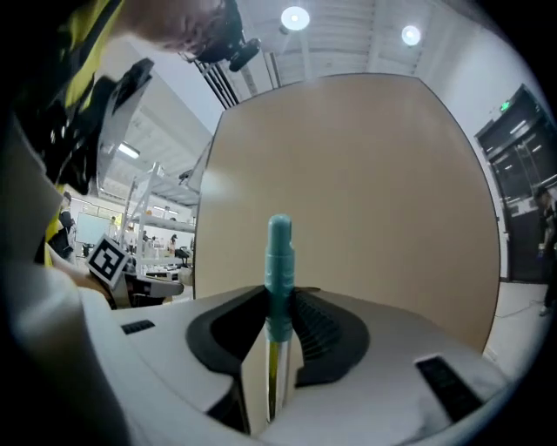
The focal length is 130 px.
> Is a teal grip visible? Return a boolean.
True
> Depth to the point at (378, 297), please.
0.198 m.
